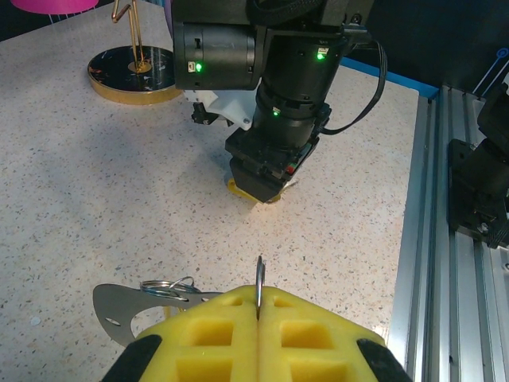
Input: Do we move right or left to line up with the metal rail?
Output: right
Input: Along the approach direction, how far is the metal rail past the fingertips? Use meters.
Output: approx. 0.144 meters
Input: how far is the metal rail off the gripper line vertically in the hand cam
Use meters.
Output: down by 0.180 meters
